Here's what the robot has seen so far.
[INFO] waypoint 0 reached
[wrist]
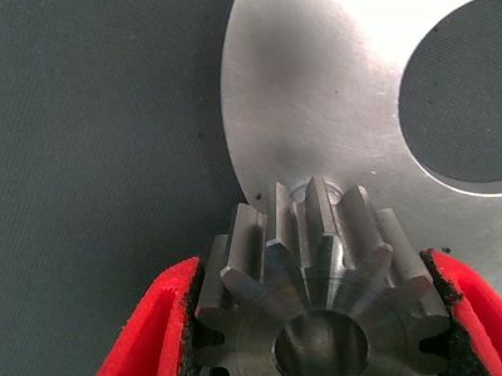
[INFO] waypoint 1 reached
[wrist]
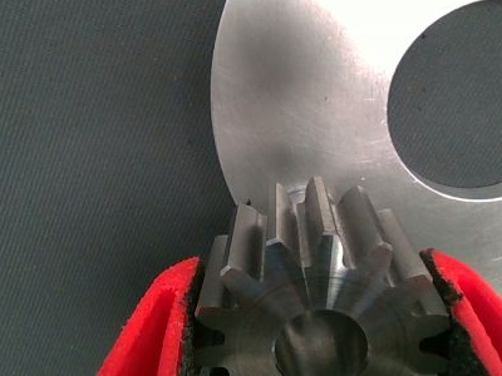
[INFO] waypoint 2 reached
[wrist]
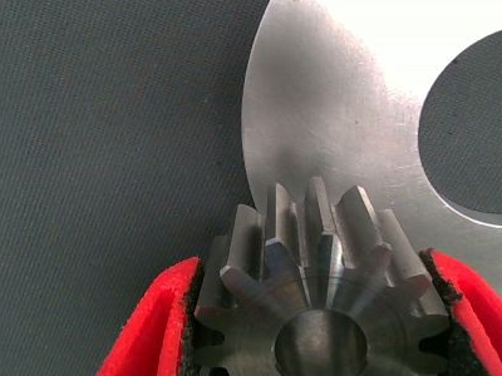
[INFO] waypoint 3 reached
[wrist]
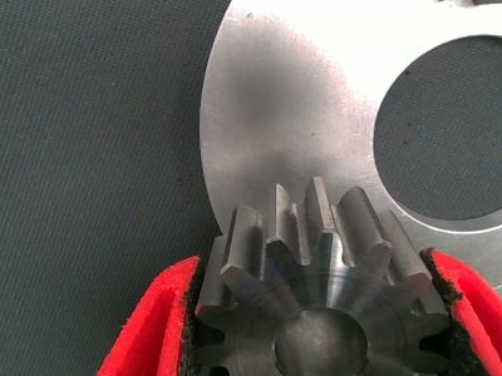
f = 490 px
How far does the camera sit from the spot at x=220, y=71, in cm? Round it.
From where the picture was taken, the spot at x=220, y=71 is about 11 cm away.

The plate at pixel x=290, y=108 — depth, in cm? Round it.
The photo places the plate at pixel x=290, y=108 at a depth of 11 cm.

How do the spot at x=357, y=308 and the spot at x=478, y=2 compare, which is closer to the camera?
Checking the spot at x=357, y=308 against the spot at x=478, y=2, the one with less depth is the spot at x=357, y=308.

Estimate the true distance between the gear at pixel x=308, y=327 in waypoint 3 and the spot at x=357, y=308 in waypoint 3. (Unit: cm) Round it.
A string stretched from the gear at pixel x=308, y=327 in waypoint 3 to the spot at x=357, y=308 in waypoint 3 would measure 1 cm.

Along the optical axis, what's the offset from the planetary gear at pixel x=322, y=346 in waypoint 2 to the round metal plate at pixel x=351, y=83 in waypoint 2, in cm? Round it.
Measured from the camera, the round metal plate at pixel x=351, y=83 in waypoint 2 sits behind the planetary gear at pixel x=322, y=346 in waypoint 2 by 3 cm.

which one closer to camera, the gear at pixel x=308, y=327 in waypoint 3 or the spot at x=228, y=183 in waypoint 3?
Measured from the camera, the closer of the gear at pixel x=308, y=327 in waypoint 3 and the spot at x=228, y=183 in waypoint 3 is the gear at pixel x=308, y=327 in waypoint 3.

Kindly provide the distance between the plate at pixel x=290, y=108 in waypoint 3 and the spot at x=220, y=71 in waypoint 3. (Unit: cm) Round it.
Measured point to point, the plate at pixel x=290, y=108 in waypoint 3 and the spot at x=220, y=71 in waypoint 3 are 2 cm apart.

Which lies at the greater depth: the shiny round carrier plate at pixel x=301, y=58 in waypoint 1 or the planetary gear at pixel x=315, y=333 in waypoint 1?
When the shiny round carrier plate at pixel x=301, y=58 in waypoint 1 and the planetary gear at pixel x=315, y=333 in waypoint 1 are compared by camera distance, the farther is the shiny round carrier plate.

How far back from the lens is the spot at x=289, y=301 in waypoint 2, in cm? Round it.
The distance between the camera and the spot at x=289, y=301 in waypoint 2 comes out to 8 cm.

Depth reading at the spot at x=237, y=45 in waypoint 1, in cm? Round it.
The spot at x=237, y=45 in waypoint 1 sits 11 cm from the camera.

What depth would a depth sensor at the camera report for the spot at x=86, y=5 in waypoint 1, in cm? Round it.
The distance between the camera and the spot at x=86, y=5 in waypoint 1 comes out to 11 cm.

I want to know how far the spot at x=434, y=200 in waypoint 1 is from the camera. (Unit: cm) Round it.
The photo places the spot at x=434, y=200 in waypoint 1 at a depth of 12 cm.

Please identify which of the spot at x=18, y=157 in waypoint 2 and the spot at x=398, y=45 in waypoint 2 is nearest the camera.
The spot at x=18, y=157 in waypoint 2 and the spot at x=398, y=45 in waypoint 2 differ in depth, and the closer of them is the spot at x=398, y=45 in waypoint 2.

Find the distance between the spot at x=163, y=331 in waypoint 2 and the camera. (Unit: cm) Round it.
The range from the camera to the spot at x=163, y=331 in waypoint 2 is 8 cm.

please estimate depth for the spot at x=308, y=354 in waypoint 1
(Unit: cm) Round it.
The distance from the camera to the spot at x=308, y=354 in waypoint 1 is 8 cm.

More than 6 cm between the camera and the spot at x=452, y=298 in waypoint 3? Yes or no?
Yes.

